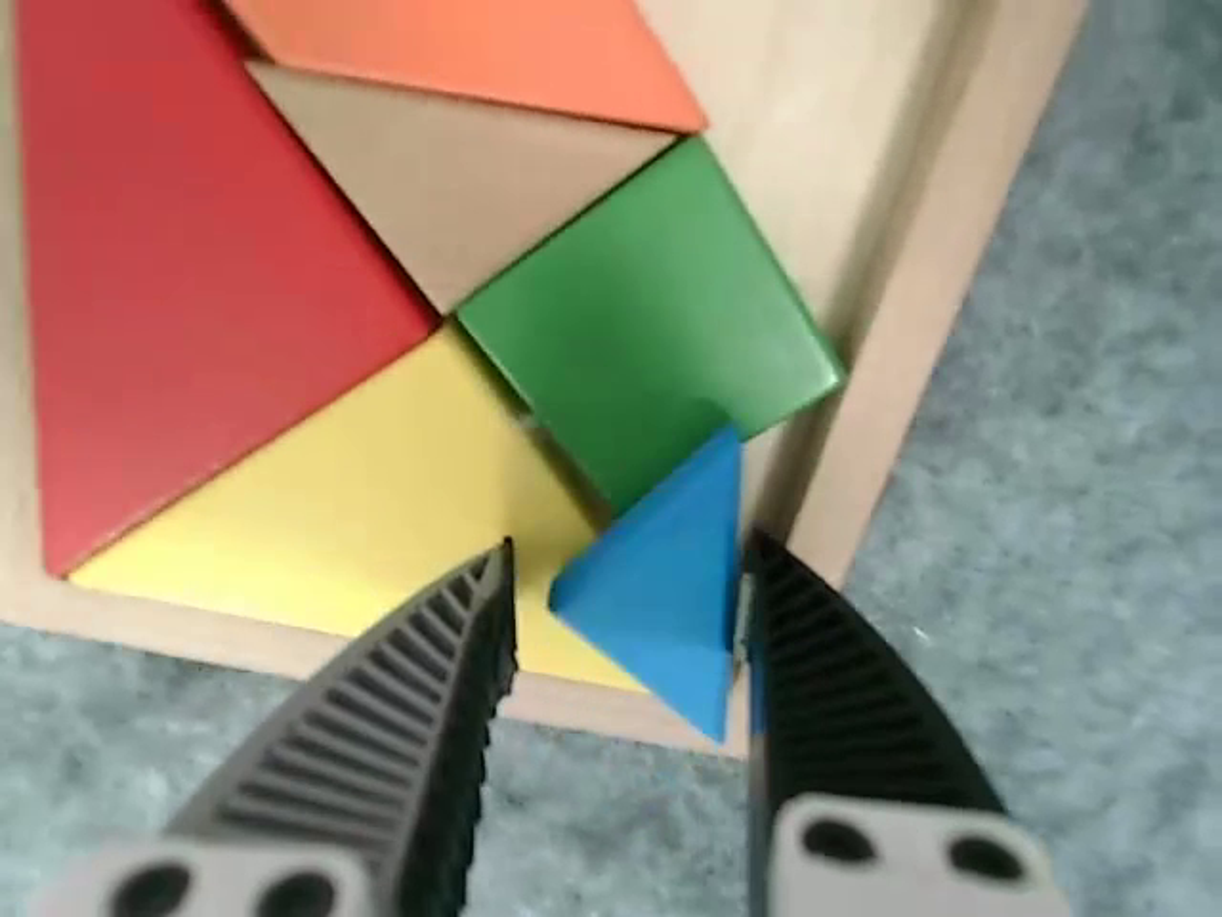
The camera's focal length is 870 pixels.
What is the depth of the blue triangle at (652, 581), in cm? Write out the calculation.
Actual size ≈ 2.2 cm
Opposite edges: (557, 576), (735, 587)
Apparent size = √((735 − 557)² + (587 − 576)²) = 178 px
Depth = focal length × actual size / apparent size = 870 × 2.2 / 178 = 10.8 cm
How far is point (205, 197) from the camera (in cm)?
9.2
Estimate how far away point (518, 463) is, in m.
0.108
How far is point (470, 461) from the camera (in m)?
0.107
